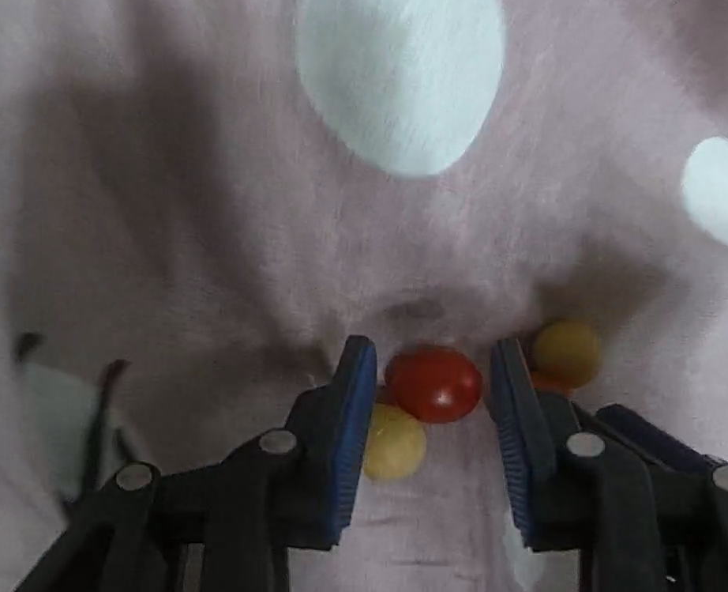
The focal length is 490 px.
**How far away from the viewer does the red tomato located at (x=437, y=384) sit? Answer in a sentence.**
The distance between the camera and the red tomato located at (x=437, y=384) comes out to 0.152 meters.

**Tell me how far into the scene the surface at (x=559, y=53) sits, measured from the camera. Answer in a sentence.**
The photo places the surface at (x=559, y=53) at a depth of 0.135 meters.

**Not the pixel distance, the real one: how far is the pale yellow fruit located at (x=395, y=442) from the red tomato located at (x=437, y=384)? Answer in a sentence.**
The straight-line distance between the pale yellow fruit located at (x=395, y=442) and the red tomato located at (x=437, y=384) is 0.024 meters.

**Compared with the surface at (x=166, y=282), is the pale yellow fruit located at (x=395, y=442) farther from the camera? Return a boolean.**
true

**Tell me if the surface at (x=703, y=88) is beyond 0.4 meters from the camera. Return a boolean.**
false

